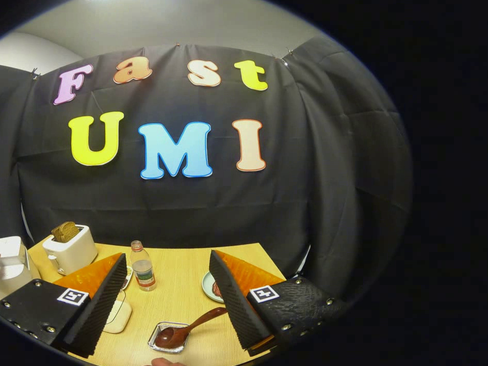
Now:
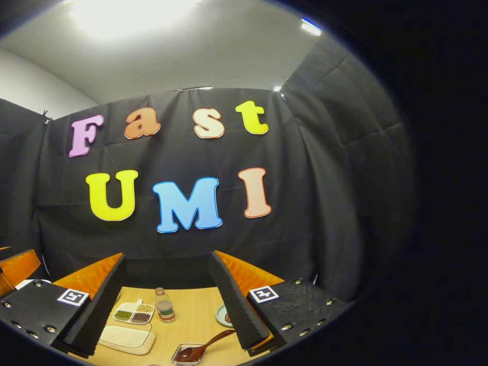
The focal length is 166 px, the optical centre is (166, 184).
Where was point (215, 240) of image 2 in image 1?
[203, 192]
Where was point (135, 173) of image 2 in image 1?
[121, 115]
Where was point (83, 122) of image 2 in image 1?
[72, 72]
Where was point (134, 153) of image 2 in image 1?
[121, 96]
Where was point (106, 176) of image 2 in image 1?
[90, 119]
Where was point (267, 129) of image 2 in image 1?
[266, 87]
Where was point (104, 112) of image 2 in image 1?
[94, 62]
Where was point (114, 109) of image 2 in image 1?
[105, 60]
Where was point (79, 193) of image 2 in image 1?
[60, 139]
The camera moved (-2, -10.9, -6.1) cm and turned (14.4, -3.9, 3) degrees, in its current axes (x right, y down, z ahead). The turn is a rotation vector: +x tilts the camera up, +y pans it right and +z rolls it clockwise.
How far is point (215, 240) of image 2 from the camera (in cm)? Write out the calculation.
Same point in image 1: (203, 192)
Lens distortion: too large to triangulate
Depth by eye ≈ 76.2 cm
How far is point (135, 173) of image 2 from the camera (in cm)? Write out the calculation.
Same point in image 1: (121, 115)
Lens distortion: too large to triangulate
Depth by eye ≈ 88.1 cm
